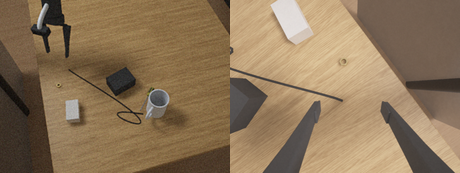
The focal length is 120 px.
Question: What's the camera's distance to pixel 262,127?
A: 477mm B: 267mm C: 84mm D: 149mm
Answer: B

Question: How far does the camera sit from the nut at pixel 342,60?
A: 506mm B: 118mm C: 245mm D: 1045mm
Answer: C

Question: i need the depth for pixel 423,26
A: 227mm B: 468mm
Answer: B

